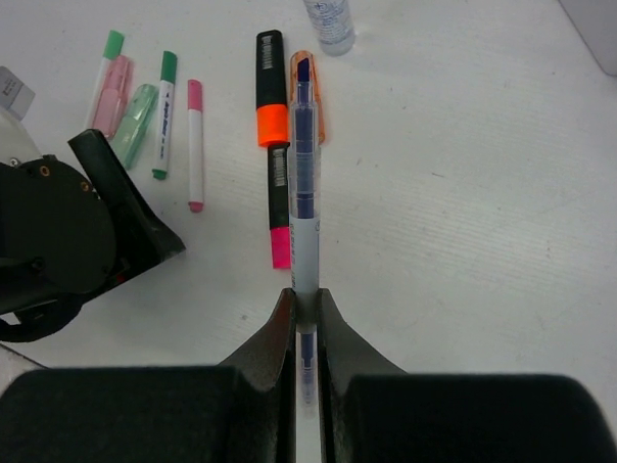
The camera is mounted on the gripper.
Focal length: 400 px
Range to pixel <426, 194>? 0.315 m
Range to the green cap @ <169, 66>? 0.384 m
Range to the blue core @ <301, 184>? 0.120 m
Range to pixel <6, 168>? 0.140 m
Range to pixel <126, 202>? 0.265 m
